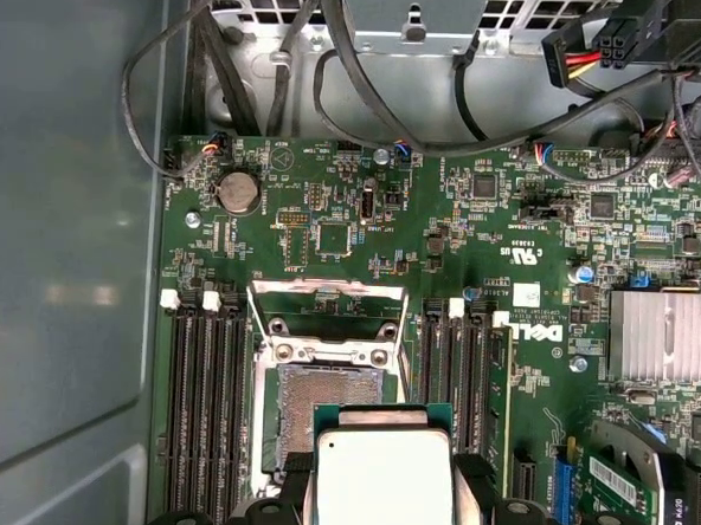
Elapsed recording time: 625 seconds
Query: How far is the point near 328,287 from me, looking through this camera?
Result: Maybe 9.2 inches.
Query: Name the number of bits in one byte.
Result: Eight bits
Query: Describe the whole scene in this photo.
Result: The view looks down into an open grey computer case with a green Dell circuit board inside. A gripper at the bottom edge holds a square part with a pale, blank top and a green border near an open metal-framed socket. Long dark slots flank the socket, black cables run across the top, and a silver heatsink sits on the right.
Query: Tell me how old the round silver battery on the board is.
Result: I can't tell the battery's age from the photo.
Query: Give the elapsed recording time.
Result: 625 seconds
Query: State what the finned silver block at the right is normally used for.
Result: It's a heatsink, used to draw heat away from a chip.
